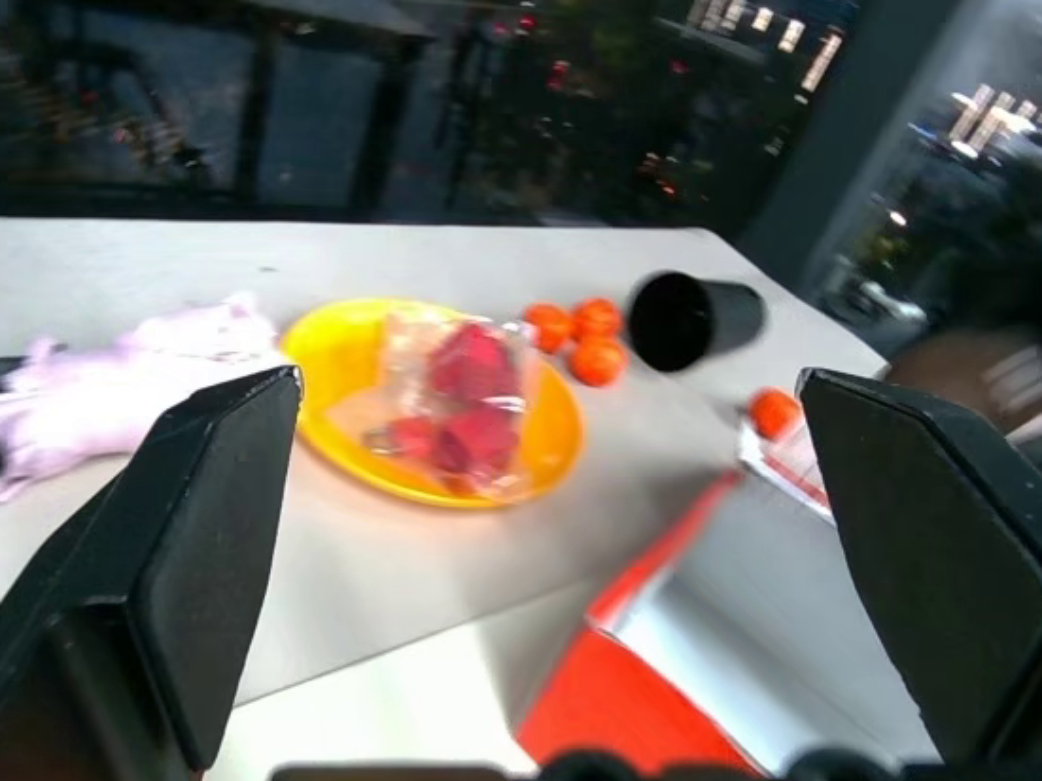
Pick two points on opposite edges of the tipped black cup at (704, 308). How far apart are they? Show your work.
Real size ≈ 11.3 cm
Endpoints: (629, 338), (754, 289)
Size in the image = sqrt((754 - 629)^2 + (338 - 289)^2) = 134 px
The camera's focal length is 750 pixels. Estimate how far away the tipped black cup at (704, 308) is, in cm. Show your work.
Distance from the camera = focal length * real size / size in the image = 750 * 11.3 / 134 = 63.2 cm
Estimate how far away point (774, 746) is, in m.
0.33
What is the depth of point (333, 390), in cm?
44.2
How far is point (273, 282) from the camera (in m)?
0.53
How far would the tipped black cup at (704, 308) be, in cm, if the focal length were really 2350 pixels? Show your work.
Distance from the camera = focal length * real size / size in the image = 2350 * 11.3 / 134 = 198.2 cm
